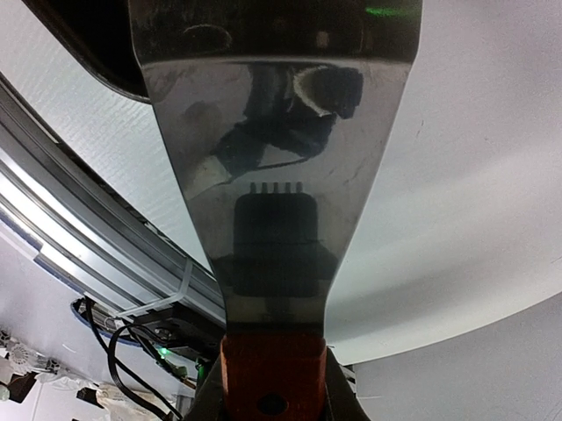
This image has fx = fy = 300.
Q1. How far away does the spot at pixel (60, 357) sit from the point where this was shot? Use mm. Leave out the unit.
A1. 391

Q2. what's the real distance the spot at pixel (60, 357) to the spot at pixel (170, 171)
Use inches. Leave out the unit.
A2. 19.5

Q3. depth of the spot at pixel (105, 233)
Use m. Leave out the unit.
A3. 0.158

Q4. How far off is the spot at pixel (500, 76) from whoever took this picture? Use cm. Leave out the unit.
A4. 9.2

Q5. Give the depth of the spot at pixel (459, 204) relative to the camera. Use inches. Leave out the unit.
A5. 5.6

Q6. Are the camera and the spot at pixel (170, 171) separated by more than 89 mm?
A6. yes

